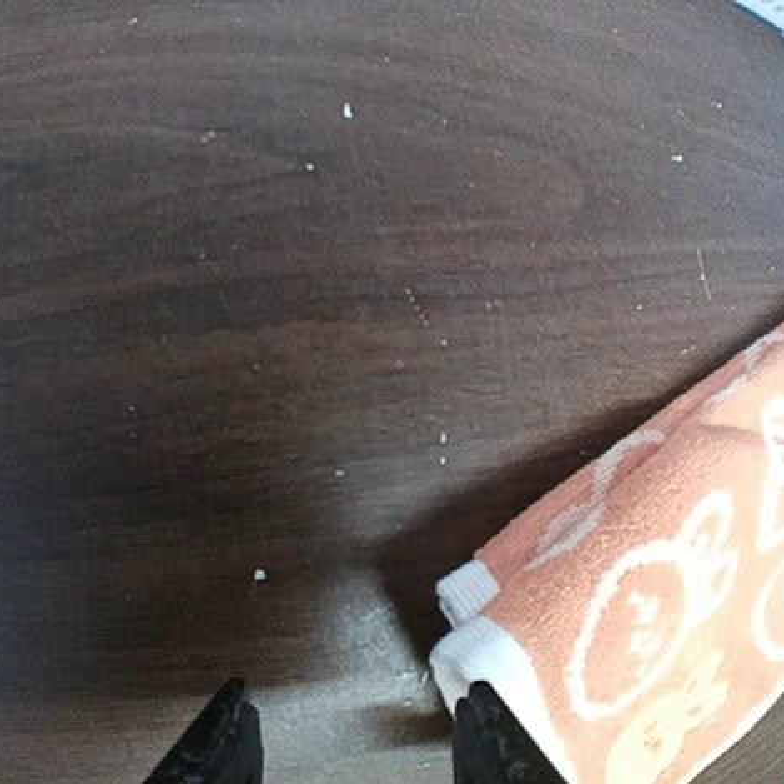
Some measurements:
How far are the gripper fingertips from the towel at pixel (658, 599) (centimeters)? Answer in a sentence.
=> It measures 8.1 centimetres.
